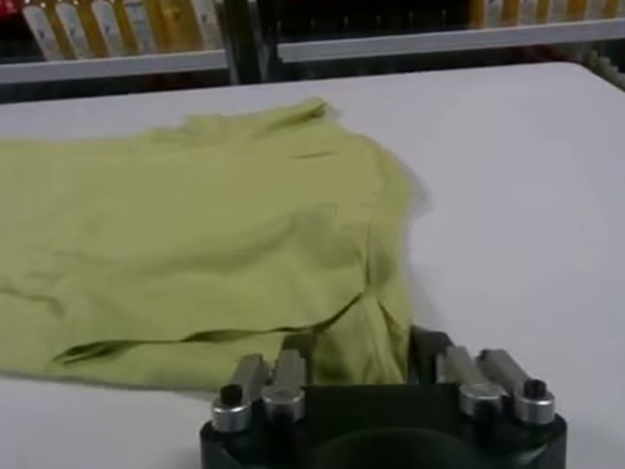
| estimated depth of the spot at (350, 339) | 24 centimetres |
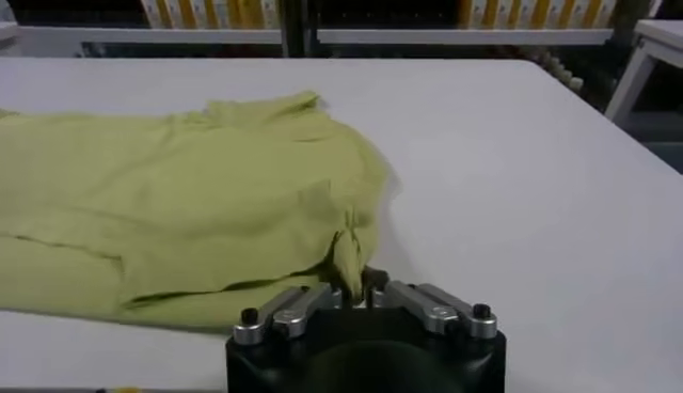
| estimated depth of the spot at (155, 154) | 39 centimetres |
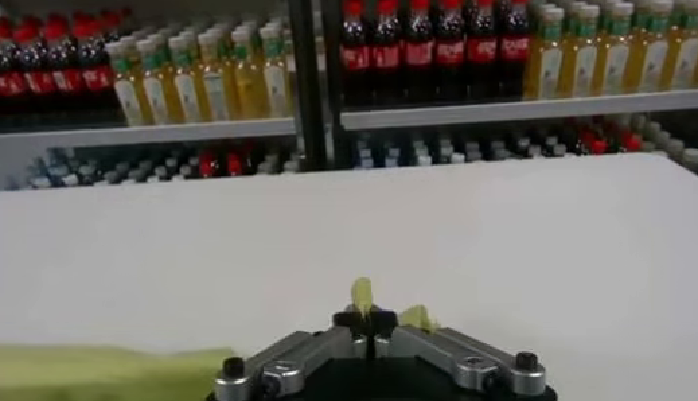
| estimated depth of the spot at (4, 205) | 57 centimetres |
